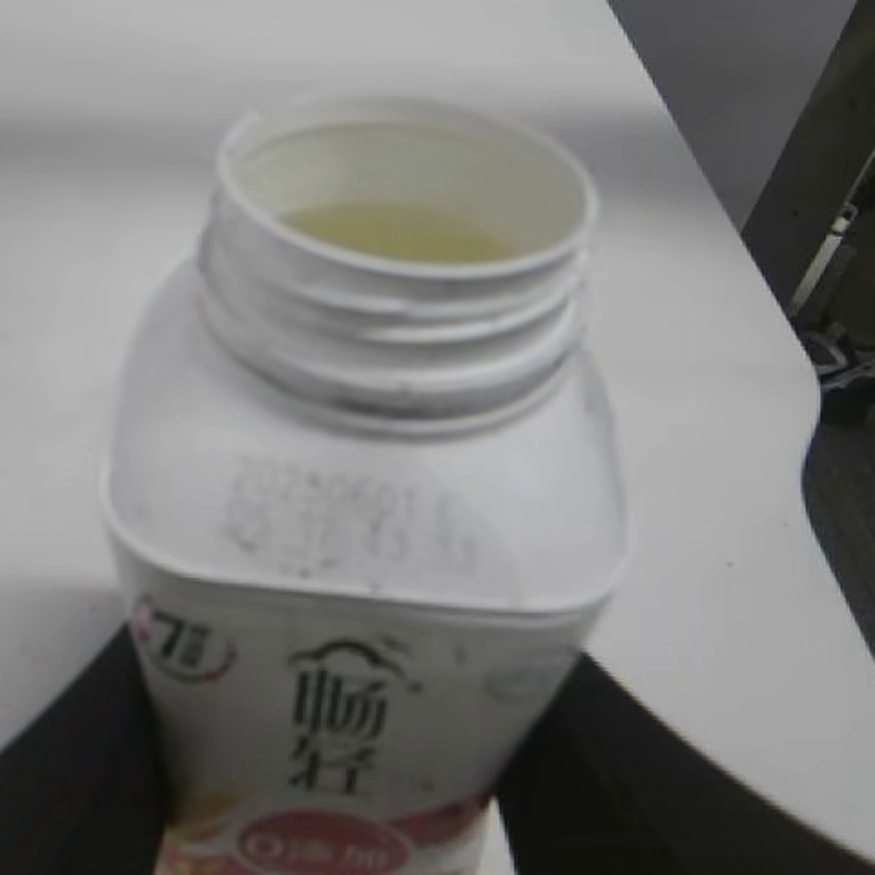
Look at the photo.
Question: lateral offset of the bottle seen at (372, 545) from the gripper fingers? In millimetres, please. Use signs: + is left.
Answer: -2

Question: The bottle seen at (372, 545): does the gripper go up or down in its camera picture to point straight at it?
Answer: up

